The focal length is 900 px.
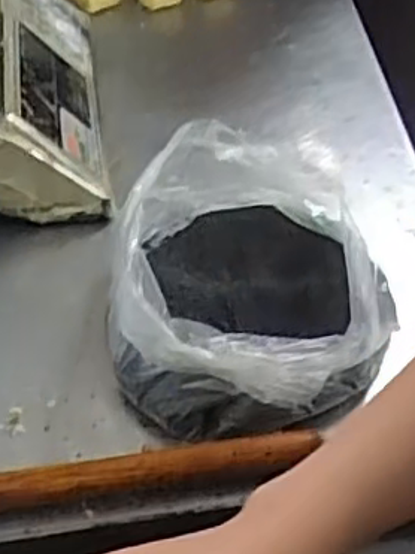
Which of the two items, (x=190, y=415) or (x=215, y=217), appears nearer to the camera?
(x=190, y=415)

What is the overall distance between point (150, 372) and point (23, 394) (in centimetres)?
10.2

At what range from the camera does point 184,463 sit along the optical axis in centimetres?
59.2

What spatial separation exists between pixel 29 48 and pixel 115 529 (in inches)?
17.96

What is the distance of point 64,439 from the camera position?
2.050ft

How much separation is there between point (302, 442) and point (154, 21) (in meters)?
0.671

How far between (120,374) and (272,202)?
20.1cm

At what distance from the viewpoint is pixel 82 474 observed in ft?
1.905

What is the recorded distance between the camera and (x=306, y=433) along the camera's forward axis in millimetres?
604

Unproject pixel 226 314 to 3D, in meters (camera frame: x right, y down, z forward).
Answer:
(0.014, 0.028, 0.686)

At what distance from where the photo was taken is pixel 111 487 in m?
0.587

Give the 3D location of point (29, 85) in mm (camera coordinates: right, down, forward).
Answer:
(-151, -162, 773)

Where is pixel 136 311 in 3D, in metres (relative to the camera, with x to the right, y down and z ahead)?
(-0.044, 0.022, 0.568)

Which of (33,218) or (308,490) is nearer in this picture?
(308,490)

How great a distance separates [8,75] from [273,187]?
0.783 ft

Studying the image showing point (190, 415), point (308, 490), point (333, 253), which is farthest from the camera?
point (333, 253)

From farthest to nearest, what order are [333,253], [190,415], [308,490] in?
[333,253] > [190,415] > [308,490]

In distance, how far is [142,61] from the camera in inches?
42.13

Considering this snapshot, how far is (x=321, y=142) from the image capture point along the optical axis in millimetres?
902

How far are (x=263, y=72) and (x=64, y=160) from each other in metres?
0.331

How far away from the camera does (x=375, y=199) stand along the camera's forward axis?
899mm

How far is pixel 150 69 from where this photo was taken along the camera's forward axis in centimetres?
106.2
